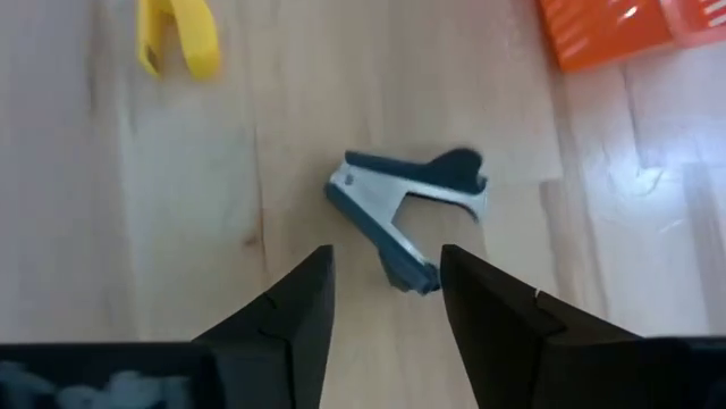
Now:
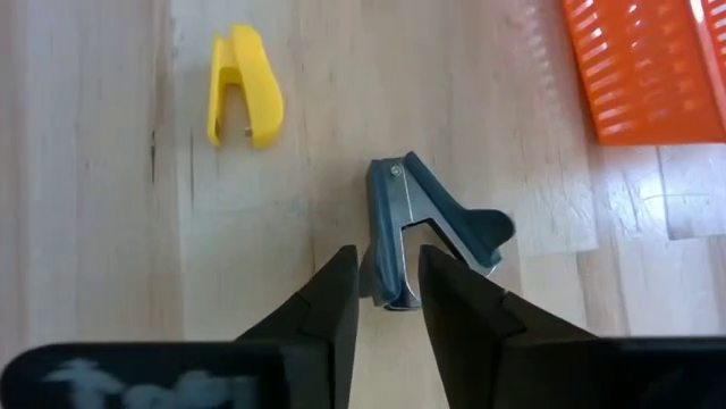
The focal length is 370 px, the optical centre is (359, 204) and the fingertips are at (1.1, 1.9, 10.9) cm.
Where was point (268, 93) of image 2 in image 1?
[198, 13]
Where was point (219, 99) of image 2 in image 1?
[151, 24]
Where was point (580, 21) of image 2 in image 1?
out of view
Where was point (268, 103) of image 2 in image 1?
[199, 24]
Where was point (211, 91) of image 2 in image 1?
[139, 12]
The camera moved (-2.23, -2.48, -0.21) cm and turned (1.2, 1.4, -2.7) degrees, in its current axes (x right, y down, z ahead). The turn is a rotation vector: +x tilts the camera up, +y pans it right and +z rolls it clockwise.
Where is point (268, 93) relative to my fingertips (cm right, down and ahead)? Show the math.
In image 1: (198, 13)
Lens distortion: small
Corrected for the turn = (198, 13) rotated by (-1.2, -1.4, 2.7) degrees = (198, 13)
Disparity in y = 13 − 93 = -80 px
Pixels from centre = 13 − 204 = -191 px
Depth = (focal length × move down − pixels from centre × move ahead) ÷ disparity = (370 × (-2.48) − (-191) × (-0.21)) ÷ (-80) = (-917.6 − 40.11) ÷ (-80) = -957.71 ÷ (-80) = 12.0 cm
Right of the camera = (x − centre x) × depth ÷ focal length = (268 − 359) × 12.0 ÷ 370 = -3.0 cm
Down from the camera = (y − centre y) × depth ÷ focal length = (93 − 204) × 12.0 ÷ 370 = -3.6 cm
From the fingertips = (right, down, depth) − fingertips = (-3.0, -3.6, 12.0) − (1.1, 1.9, 10.9) = (-4.1, -5.5, 1.1) cm
Is that point where the fingertips would close? no
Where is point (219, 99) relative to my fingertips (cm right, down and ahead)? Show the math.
In image 1: (151, 24)
Lens distortion: small
Corrected for the turn = (151, 24) rotated by (-1.2, -1.4, 2.7) degrees = (150, 21)
Disparity in y = 21 − 99 = -78 px
Pixels from centre = 21 − 204 = -183 px
Depth = (focal length × move down − pixels from centre × move ahead) ÷ disparity = (370 × (-2.48) − (-183) × (-0.21)) ÷ (-78) = (-917.6 − 38.43) ÷ (-78) = -956.03 ÷ (-78) = 12.3 cm
Right of the camera = (x − centre x) × depth ÷ focal length = (219 − 359) × 12.3 ÷ 370 = -4.7 cm
Down from the camera = (y − centre y) × depth ÷ focal length = (99 − 204) × 12.3 ÷ 370 = -3.5 cm
From the fingertips = (right, down, depth) − fingertips = (-4.7, -3.5, 12.3) − (1.1, 1.9, 10.9) = (-5.8, -5.4, 1.4) cm
Is that point where the fingertips would close? no
